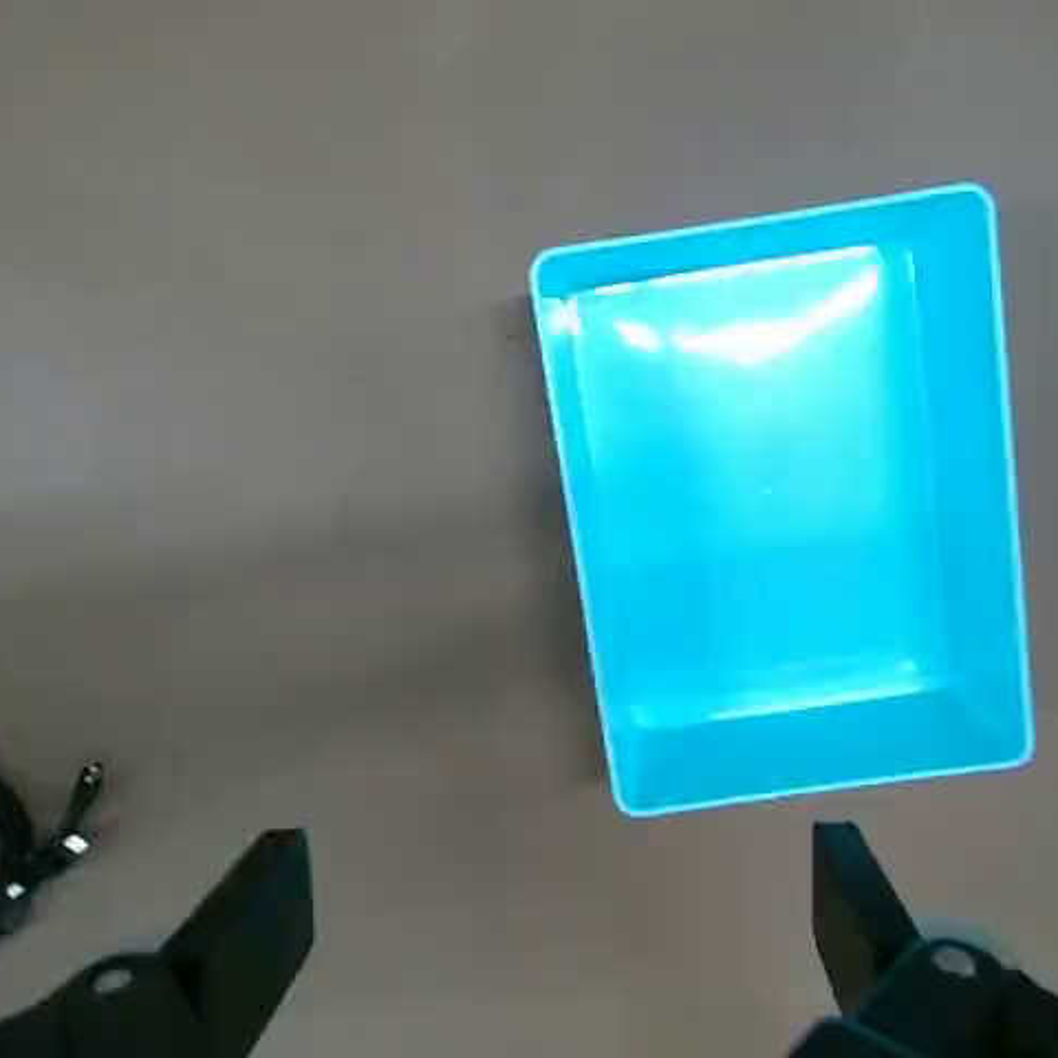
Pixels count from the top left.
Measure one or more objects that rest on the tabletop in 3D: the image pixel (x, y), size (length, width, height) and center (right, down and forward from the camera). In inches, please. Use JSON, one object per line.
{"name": "blue plastic bin", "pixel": [783, 441], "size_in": [12.7, 9.6, 3.5], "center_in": [5.8, -0.5, 19.7]}

